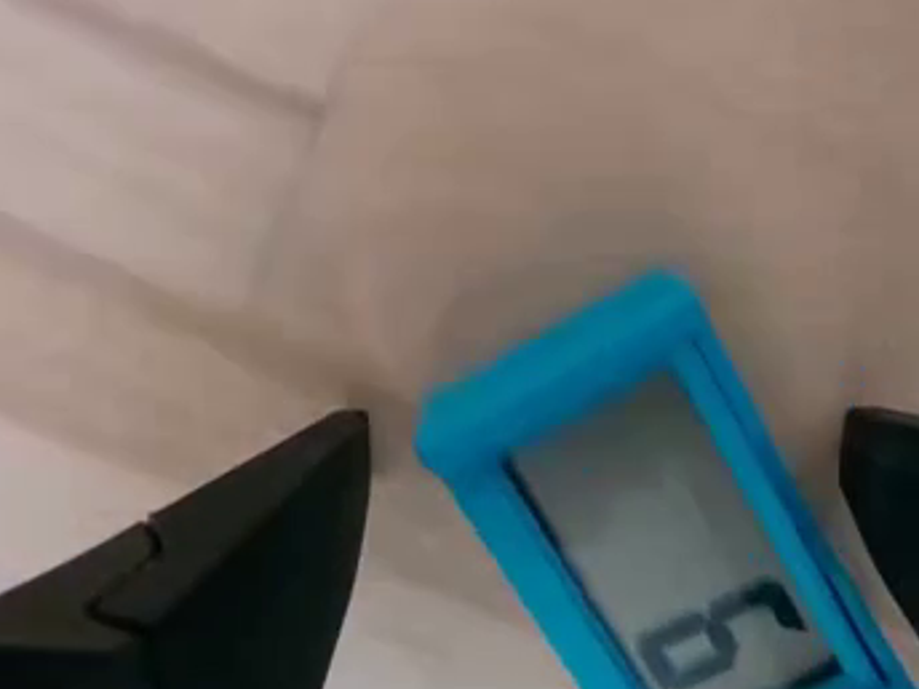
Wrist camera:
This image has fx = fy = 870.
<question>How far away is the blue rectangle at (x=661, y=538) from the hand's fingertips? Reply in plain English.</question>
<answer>The distance separating the blue rectangle at (x=661, y=538) from the fingertips is 1.2 cm.</answer>
